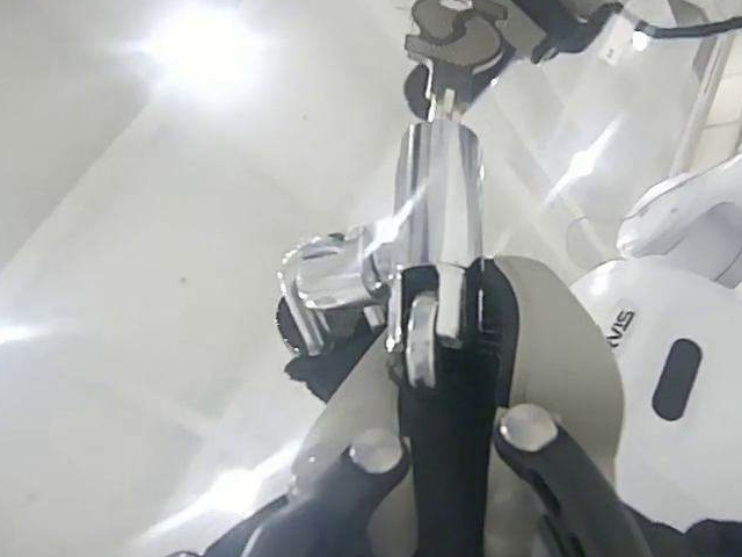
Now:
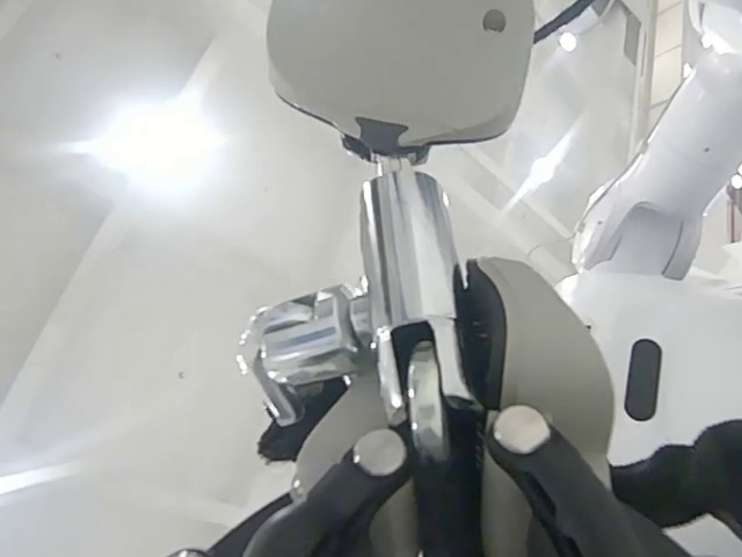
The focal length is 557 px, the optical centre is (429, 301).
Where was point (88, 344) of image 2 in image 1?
[101, 229]
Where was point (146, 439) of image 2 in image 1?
[137, 335]
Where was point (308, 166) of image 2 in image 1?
[351, 106]
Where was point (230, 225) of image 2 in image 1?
[264, 145]
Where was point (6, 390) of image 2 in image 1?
[12, 255]
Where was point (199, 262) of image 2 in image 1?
[226, 175]
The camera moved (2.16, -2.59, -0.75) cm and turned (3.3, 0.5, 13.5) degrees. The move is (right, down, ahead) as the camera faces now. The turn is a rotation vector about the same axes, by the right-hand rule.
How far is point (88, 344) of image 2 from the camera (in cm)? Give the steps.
Match in image 1: (101, 229)
Lens distortion: too large to triangulate
Estimated depth ≈ 336.8 cm
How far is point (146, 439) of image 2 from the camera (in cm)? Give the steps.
Match in image 1: (137, 335)
Lens distortion: too large to triangulate
Estimated depth ≈ 357.2 cm
